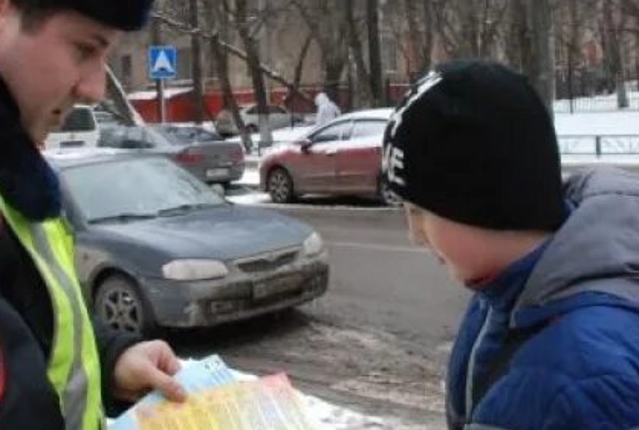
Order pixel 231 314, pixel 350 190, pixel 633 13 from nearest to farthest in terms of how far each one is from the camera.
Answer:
pixel 231 314 < pixel 350 190 < pixel 633 13

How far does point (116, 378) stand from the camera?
2052 millimetres

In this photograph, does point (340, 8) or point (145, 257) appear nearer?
point (145, 257)

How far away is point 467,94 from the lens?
5.39 ft

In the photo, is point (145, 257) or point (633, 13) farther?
point (633, 13)

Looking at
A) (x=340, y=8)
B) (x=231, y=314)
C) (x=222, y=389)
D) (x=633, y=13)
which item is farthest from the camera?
(x=340, y=8)

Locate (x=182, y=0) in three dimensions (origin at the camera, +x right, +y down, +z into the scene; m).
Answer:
(-4.57, -7.16, 34.10)

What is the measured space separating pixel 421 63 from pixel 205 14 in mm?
8664

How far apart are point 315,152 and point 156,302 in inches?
419

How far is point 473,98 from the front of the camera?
1639 millimetres

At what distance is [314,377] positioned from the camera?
7.33 m

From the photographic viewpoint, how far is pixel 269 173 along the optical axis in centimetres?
1941

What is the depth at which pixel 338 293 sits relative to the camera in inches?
398

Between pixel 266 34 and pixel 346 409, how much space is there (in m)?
54.2

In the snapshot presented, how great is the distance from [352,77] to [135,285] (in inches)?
1285

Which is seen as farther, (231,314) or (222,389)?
(231,314)

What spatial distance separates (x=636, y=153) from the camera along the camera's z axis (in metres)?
21.0

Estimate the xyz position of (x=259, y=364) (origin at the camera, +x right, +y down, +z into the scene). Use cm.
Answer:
(-44, 111, 781)

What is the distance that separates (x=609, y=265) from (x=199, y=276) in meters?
6.61

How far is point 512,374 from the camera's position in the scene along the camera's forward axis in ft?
5.18

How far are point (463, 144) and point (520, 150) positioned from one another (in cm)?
9

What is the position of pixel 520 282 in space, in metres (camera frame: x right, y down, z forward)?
(0.33, 0.11, 1.69)

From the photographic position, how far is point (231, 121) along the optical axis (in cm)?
3279
